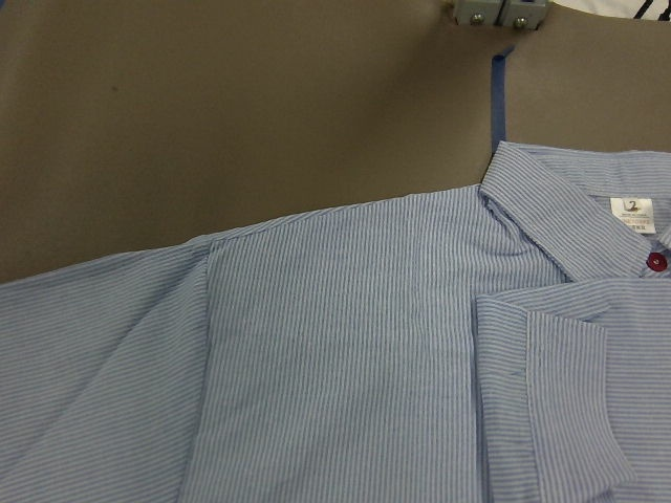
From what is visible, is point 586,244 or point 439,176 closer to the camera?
point 586,244

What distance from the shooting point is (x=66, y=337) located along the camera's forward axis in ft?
0.896

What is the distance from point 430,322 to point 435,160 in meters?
0.114

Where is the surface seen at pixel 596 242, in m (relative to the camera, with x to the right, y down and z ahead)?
(0.157, -0.004, 0.293)

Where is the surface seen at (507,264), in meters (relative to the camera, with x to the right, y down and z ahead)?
(0.102, 0.009, 0.290)

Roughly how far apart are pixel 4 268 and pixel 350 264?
210mm

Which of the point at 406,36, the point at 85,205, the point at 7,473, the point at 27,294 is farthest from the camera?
the point at 406,36

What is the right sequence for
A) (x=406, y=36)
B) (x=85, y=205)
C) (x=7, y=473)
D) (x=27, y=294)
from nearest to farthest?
(x=7, y=473), (x=27, y=294), (x=85, y=205), (x=406, y=36)

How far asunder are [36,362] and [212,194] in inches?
5.46

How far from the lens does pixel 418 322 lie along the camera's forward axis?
274 millimetres

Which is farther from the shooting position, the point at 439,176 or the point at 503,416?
the point at 439,176

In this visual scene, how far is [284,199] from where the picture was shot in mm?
313

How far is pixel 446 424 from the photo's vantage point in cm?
25.0

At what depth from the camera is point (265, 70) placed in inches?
14.15

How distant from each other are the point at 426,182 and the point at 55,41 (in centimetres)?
30.5

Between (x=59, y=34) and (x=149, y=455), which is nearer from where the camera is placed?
(x=149, y=455)

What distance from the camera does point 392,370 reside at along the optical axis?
26.1cm

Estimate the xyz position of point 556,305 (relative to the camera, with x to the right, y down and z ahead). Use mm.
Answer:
(126, 32, 278)

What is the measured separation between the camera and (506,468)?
239 mm

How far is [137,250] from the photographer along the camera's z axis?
298 mm

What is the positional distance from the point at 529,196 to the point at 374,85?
0.450 ft

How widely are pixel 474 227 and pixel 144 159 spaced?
8.72 inches

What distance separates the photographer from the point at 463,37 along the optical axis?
14.66 inches
